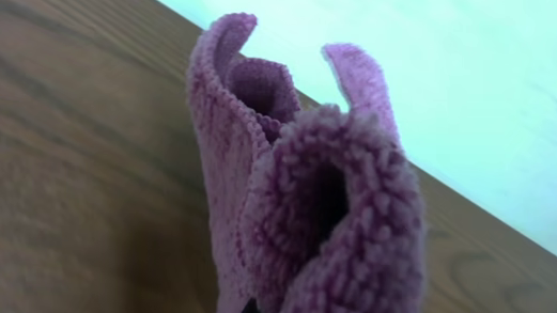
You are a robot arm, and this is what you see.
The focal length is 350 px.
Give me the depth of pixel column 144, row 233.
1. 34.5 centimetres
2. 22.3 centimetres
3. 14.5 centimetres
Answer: 2. 22.3 centimetres
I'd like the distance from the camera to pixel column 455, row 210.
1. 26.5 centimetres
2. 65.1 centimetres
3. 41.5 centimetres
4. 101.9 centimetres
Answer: 3. 41.5 centimetres
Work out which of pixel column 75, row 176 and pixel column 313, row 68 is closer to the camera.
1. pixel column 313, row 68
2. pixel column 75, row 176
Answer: 2. pixel column 75, row 176
